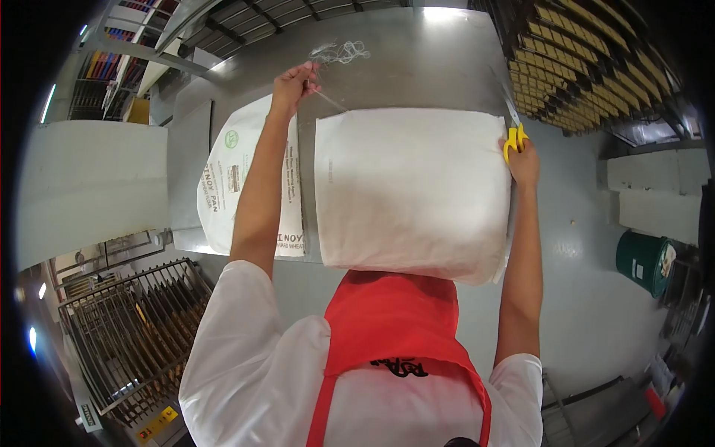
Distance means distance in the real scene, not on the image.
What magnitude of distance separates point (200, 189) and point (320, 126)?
489 millimetres

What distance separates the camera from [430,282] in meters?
0.681

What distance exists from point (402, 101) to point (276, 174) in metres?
0.322

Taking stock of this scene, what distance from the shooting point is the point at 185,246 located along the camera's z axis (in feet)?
2.343

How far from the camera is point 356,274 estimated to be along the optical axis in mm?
677

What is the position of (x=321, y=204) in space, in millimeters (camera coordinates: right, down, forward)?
(-111, -75, 518)

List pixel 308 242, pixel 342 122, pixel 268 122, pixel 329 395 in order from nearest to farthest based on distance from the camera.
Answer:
pixel 329 395, pixel 268 122, pixel 342 122, pixel 308 242

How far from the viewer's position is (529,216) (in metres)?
0.341

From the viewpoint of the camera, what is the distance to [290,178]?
0.549 metres

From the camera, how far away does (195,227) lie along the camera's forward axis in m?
0.664

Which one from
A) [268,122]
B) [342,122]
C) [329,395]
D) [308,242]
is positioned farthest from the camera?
[308,242]

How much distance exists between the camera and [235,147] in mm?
572

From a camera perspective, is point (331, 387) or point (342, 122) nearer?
point (331, 387)

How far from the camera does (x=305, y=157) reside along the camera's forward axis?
1.741ft

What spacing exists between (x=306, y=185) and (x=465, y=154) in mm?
381

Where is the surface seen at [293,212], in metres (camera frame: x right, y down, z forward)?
(-0.193, -0.062, 0.562)

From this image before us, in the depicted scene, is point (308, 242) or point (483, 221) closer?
point (483, 221)

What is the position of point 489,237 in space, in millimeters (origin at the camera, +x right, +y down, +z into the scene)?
(270, 1, 466)

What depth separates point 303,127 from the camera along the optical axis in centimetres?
51.6

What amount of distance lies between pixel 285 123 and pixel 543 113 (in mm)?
1429

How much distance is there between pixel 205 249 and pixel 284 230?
0.409 meters

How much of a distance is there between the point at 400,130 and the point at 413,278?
40.0cm
